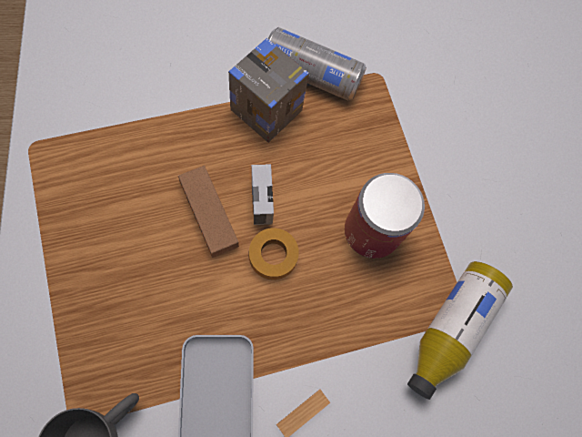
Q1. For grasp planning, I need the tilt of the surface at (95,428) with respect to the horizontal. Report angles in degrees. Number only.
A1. 0

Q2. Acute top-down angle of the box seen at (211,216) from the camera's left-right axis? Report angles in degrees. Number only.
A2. 65

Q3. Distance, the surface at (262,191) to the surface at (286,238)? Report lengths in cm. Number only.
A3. 7

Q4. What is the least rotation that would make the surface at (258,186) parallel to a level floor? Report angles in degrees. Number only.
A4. 0

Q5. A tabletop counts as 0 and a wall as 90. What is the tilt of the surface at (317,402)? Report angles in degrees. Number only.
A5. 0

